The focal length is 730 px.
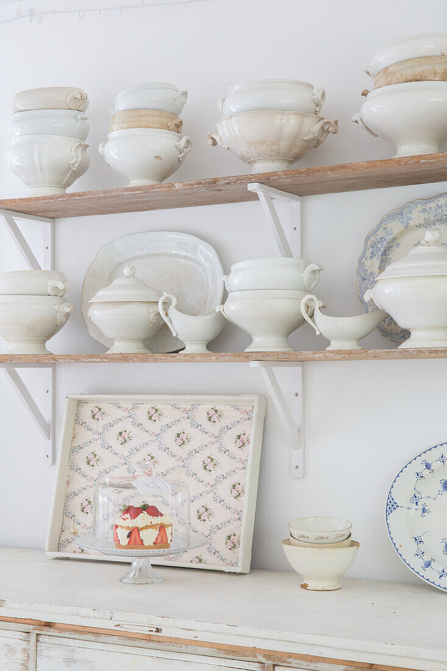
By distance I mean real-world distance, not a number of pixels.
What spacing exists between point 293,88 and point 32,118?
67 centimetres

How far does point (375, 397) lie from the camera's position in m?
1.67

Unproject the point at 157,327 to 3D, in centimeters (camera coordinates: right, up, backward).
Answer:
(-16, 2, -177)

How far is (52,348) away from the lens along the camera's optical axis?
2.02 m

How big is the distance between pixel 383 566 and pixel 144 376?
2.49 ft

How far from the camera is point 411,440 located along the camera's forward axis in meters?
1.64

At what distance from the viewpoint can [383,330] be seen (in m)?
1.61

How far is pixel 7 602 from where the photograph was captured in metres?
1.49

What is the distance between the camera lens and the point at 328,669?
1252 mm

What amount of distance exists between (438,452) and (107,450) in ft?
2.72

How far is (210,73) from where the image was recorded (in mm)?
1869

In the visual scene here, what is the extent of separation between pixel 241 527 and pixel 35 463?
0.67 m

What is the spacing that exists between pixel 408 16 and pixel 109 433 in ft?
4.07

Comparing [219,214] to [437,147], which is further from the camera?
[219,214]

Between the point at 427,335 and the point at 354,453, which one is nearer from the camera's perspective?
the point at 427,335

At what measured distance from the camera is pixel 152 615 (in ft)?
4.50

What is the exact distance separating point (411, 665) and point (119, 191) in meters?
1.15

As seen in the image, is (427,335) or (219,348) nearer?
(427,335)

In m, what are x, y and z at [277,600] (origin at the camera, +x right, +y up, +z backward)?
(0.11, -0.53, -1.46)

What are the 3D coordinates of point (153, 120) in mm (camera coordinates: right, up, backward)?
(-164, 508, -1721)

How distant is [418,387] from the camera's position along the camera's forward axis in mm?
1632
